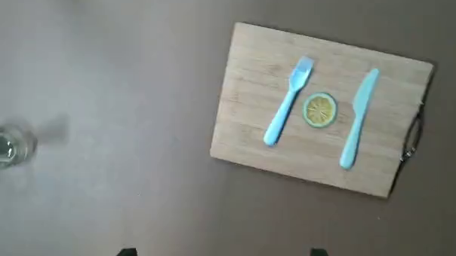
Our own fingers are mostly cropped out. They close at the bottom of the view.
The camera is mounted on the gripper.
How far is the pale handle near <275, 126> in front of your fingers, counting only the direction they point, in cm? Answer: 37.5 centimetres
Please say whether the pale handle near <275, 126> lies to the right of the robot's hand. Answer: yes
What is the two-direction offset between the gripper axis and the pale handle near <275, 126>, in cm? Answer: 6.6 centimetres right, 5.1 centimetres up
